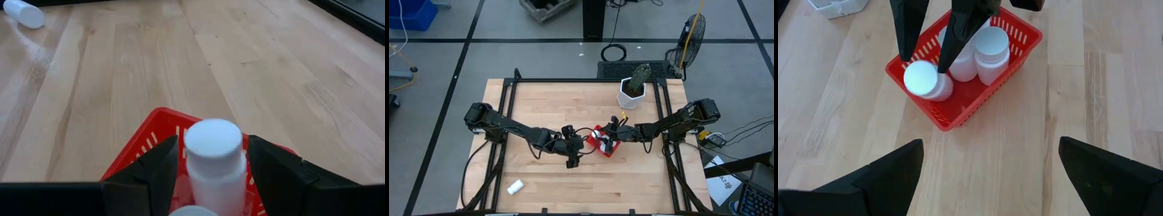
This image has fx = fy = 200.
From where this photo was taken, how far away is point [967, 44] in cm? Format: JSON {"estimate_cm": 20.9}
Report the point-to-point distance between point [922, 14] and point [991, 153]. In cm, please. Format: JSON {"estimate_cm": 17.2}
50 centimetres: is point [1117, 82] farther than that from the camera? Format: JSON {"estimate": false}
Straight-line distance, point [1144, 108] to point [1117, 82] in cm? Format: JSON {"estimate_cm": 4.1}
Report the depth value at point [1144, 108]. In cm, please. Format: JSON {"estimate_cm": 22.6}
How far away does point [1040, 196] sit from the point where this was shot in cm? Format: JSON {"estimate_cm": 21.3}
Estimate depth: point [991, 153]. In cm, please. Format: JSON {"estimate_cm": 23.5}
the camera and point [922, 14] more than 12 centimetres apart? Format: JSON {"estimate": true}
